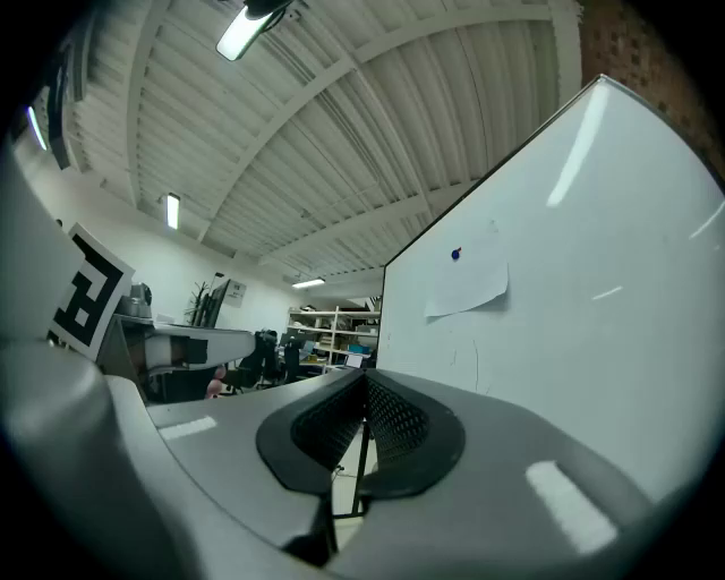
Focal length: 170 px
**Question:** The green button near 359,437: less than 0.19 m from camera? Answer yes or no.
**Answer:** not visible

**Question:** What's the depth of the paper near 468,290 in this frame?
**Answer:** about 0.40 m

